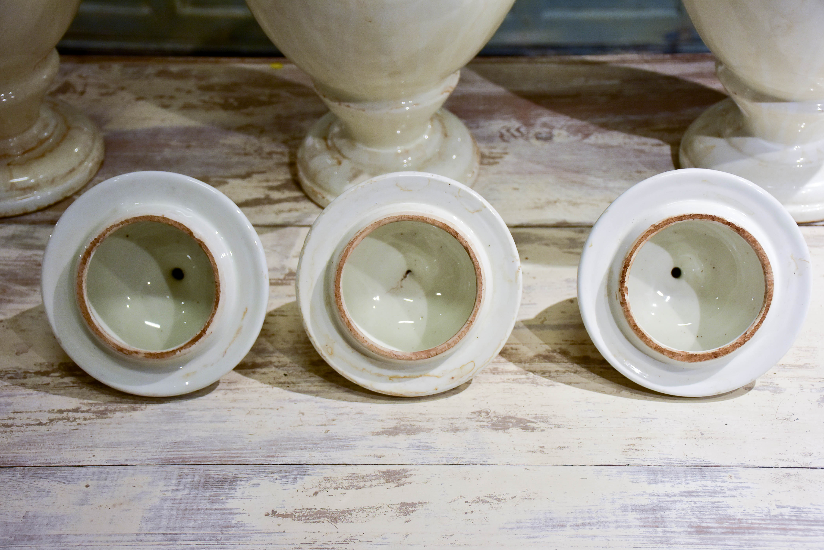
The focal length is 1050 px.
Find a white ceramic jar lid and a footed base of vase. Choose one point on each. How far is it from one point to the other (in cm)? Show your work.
White ceramic jar lid: pixel (695, 282), depth: about 65.4 cm
Footed base of vase: pixel (365, 163), depth: about 75.8 cm
Difference in the image plane: about 22.7 cm
Depth difference = 75.8 - 65.4 = 10.4 cm
Total distance = sqrt(difference in the image plane^2 + depth difference^2) = sqrt(22.7^2 + 10.4^2) = 25.0 cm
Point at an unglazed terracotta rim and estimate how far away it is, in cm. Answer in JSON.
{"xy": [680, 352], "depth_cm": 61.9}
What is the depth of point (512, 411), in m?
0.646
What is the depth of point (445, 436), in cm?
63.4
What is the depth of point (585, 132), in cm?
82.6
